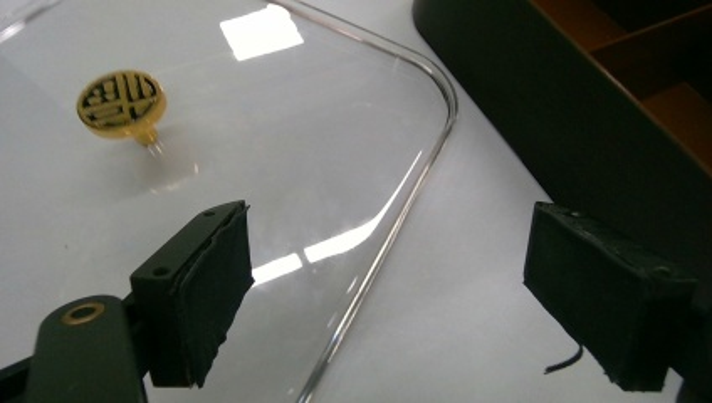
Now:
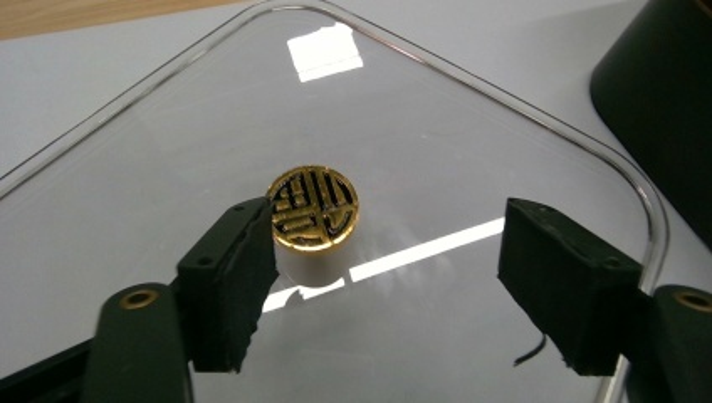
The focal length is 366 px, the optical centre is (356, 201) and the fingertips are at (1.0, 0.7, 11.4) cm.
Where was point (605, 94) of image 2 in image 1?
[420, 14]
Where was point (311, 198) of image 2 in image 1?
[120, 95]
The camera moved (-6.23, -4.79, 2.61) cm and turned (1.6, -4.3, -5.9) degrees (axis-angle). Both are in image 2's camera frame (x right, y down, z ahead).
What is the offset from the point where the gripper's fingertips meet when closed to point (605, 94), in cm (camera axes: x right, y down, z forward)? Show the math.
Same point in image 1: (420, 14)
Lens distortion: small
Without the rotation = (420, 14) rotated by (-1.6, 4.3, 5.9) degrees = (466, 32)
Parallax in x = 466 − 605 = -139 px
Pixels from centre = 466 − 356 = 110 px
Depth = (focal length × move right − pixels from centre × move ahead) ÷ parallax = (366 × (-6.23) − 110 × 2.61) ÷ (-139) = (-2280.18 − 287.1) ÷ (-139) = -2567.28 ÷ (-139) = 18.5 cm
Right of the camera = (x − centre x) × depth ÷ focal length = (605 − 356) × 18.5 ÷ 366 = 12.6 cm
Down from the camera = (y − centre y) × depth ÷ focal length = (94 − 201) × 18.5 ÷ 366 = -5.4 cm
From the fingertips = (right, down, depth) − fingertips = (12.6, -5.4, 18.5) − (1.0, 0.7, 11.4) = (11.6, -6.1, 7.1) cm
Is that point where the fingertips would close? no
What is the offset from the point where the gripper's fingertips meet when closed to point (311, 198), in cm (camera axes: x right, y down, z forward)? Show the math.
Same point in image 1: (120, 95)
Lens distortion: small
Without the rotation = (120, 95) rotated by (-1.6, 4.3, 5.9) degrees = (170, 89)
Parallax in x = 170 − 311 = -141 px
Pixels from centre = 170 − 356 = -186 px
Depth = (focal length × move right − pixels from centre × move ahead) ÷ parallax = (366 × (-6.23) − (-186) × 2.61) ÷ (-141) = (-2280.18 − (-485.46)) ÷ (-141) = -1794.72 ÷ (-141) = 12.7 cm
Right of the camera = (x − centre x) × depth ÷ focal length = (311 − 356) × 12.7 ÷ 366 = -1.6 cm
Down from the camera = (y − centre y) × depth ÷ focal length = (198 − 201) × 12.7 ÷ 366 = -0.1 cm
From the fingertips = (right, down, depth) − fingertips = (-1.6, -0.1, 12.7) − (1.0, 0.7, 11.4) = (-2.6, -0.8, 1.3) cm
Is that point where the fingertips would close? no
